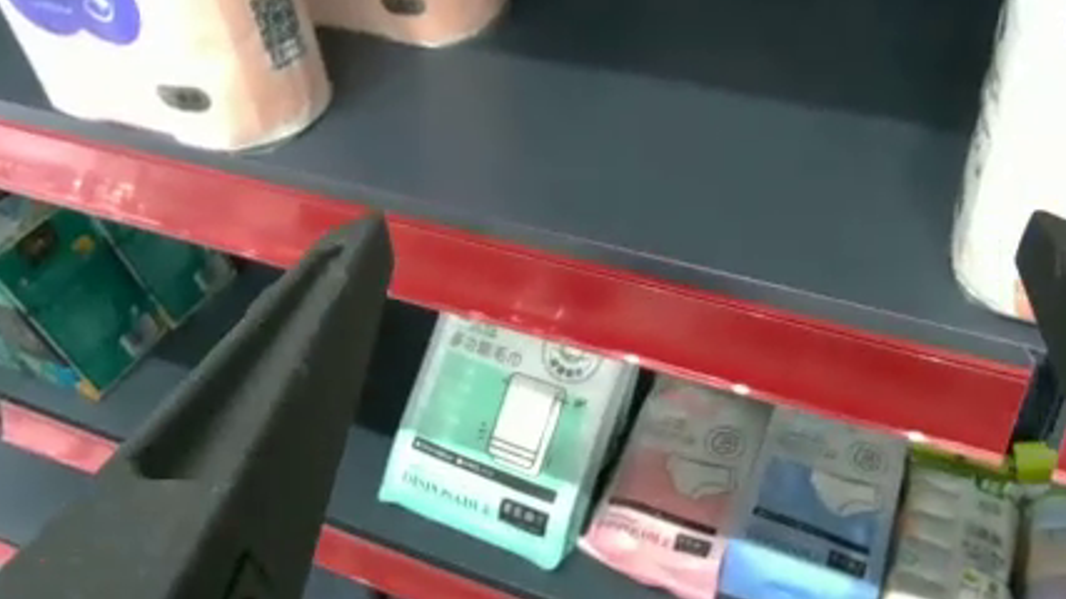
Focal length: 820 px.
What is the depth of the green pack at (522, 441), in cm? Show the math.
Real span ≈ 17.9 cm
Edge pixels: (411, 400), (598, 470)
Span in the image = √((598 − 411)² + (470 − 400)²) = 200 px
Distance = focal length × real span / span in the image = 820 × 17.9 / 200 = 73.4 cm
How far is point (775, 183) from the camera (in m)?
0.376
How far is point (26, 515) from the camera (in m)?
1.134
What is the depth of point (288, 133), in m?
0.414
